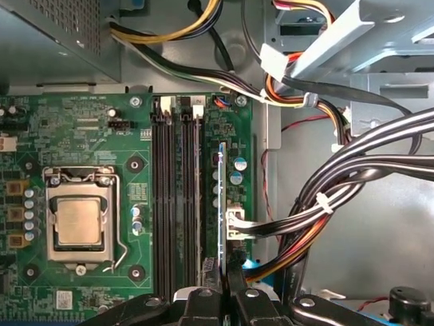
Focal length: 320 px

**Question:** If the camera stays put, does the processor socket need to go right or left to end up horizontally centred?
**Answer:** right

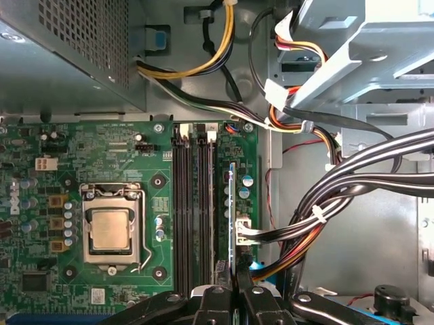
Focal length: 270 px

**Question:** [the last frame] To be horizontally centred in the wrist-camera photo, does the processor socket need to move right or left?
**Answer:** right

